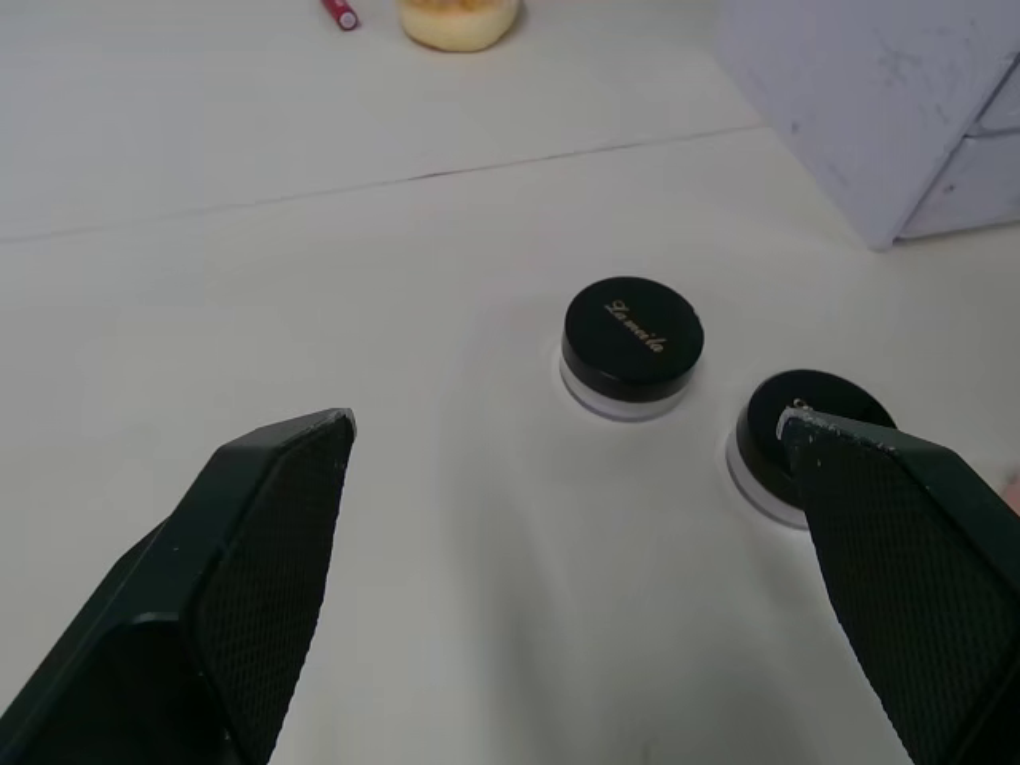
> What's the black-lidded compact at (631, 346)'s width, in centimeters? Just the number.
4.7
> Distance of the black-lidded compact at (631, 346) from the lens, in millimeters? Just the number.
221
